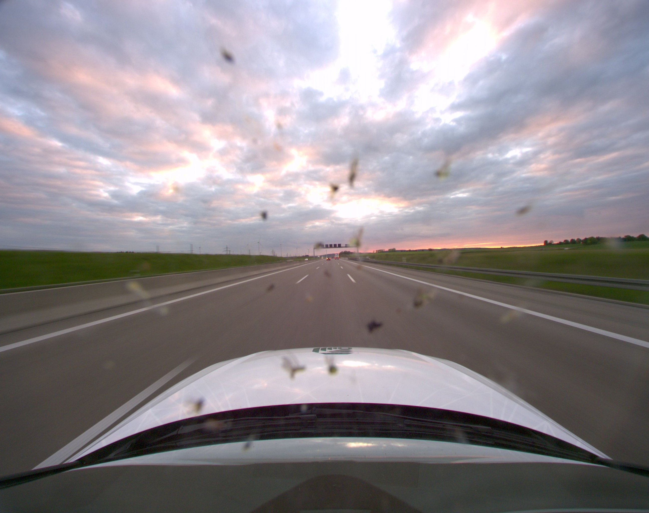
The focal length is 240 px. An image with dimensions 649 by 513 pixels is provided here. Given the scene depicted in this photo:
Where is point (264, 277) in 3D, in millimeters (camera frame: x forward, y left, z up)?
(18785, 5038, -1692)

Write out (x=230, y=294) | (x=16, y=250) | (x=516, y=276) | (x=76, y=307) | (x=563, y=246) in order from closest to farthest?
1. (x=76, y=307)
2. (x=230, y=294)
3. (x=516, y=276)
4. (x=563, y=246)
5. (x=16, y=250)

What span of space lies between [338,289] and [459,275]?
1067 cm

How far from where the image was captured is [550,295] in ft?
28.3

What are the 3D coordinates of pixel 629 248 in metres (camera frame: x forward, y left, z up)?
(10.51, -12.99, 0.30)

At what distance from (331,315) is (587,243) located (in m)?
13.7

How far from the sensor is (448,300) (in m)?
8.08

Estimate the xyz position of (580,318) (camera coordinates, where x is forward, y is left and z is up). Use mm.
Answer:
(5640, -5847, -1449)

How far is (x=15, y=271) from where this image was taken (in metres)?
22.8

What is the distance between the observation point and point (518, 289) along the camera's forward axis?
33.5ft

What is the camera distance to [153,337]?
4.72 metres

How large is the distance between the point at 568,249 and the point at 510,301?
29.1 feet

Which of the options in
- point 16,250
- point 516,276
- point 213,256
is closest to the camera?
point 516,276

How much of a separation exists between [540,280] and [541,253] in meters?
4.88

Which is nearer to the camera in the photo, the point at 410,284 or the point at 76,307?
the point at 76,307

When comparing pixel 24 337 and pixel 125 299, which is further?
pixel 125 299

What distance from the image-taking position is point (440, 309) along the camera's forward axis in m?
6.75

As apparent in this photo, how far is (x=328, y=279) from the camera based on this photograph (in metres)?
16.1

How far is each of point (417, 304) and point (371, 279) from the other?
8.45 metres

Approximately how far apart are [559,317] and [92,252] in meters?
47.8

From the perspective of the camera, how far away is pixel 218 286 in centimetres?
1288

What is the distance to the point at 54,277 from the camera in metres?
24.8

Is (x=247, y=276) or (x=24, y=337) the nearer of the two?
(x=24, y=337)
